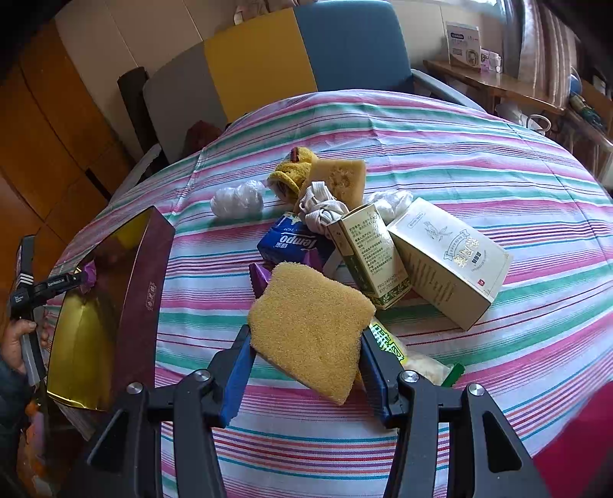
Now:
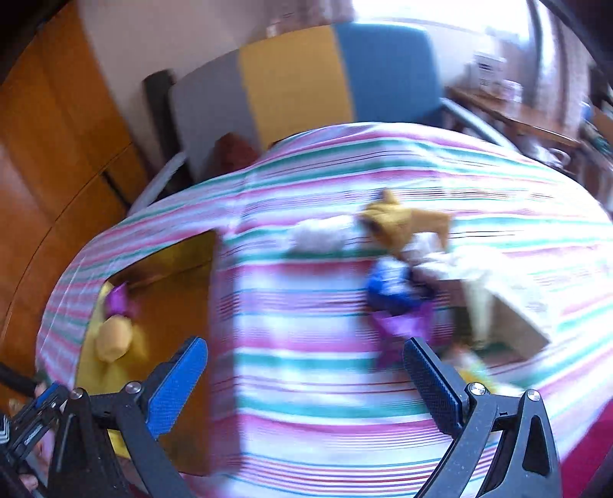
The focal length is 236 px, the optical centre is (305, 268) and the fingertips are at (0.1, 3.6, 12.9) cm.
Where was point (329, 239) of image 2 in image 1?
[241, 204]
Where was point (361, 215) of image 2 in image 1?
[271, 177]
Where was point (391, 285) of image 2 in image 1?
[287, 238]
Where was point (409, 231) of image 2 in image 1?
[305, 184]
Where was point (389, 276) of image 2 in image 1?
[285, 229]
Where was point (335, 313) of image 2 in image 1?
[240, 272]
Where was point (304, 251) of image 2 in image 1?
[223, 217]
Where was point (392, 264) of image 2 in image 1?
[292, 219]
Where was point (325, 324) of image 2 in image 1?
[229, 283]
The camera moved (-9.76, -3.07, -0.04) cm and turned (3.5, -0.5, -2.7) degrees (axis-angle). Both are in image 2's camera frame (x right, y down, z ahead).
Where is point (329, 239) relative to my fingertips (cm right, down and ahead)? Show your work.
Match in image 1: (241, 204)
Lens distortion: small
With the camera's turn undone = (241, 204) rotated by (-3.5, 0.5, 2.7) degrees = (247, 217)
Shift in x = 247 - 329 = -82 px
Pixels from centre = 247 - 305 = -58 px
Depth = (focal length * move right - pixels from centre * move ahead) / shift = (236 * (-9.76) - (-58) * (-0.04)) / (-82) = (-2303.36 - 2.32) / (-82) = -2305.68 / (-82) = 28.1 cm
Right of the camera = (x - centre x) * depth / focal length = (329 - 305) * 28.1 / 236 = 2.9 cm
Down from the camera = (y - centre y) * depth / focal length = (239 - 268) * 28.1 / 236 = -3.5 cm
Offset = (right, down, depth) - fingertips = (2.9, -3.5, 28.1) - (0.1, 3.6, 12.9) = (2.8, -7.1, 15.2) cm
If I closed now, would that point be between the fingertips? no
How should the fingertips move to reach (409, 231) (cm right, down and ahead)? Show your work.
Match in image 1: (305, 184)
Lens distortion: small
With the camera's turn undone = (305, 184) rotated by (-3.5, 0.5, 2.7) degrees = (311, 200)
Shift in x = 311 - 409 = -98 px
Pixels from centre = 311 - 305 = 6 px
Depth = (focal length * move right - pixels from centre * move ahead) / shift = (236 * (-9.76) - 6 * (-0.04)) / (-98) = (-2303.36 - (-0.24)) / (-98) = -2303.12 / (-98) = 23.5 cm
Right of the camera ≈ 11.3 cm
Down from the camera ≈ -3.9 cm
Offset = (right, down, depth) - fingertips = (11.3, -3.9, 23.5) - (0.1, 3.6, 12.9) = (11.2, -7.5, 10.6) cm
If I closed now, would that point be between the fingertips? no
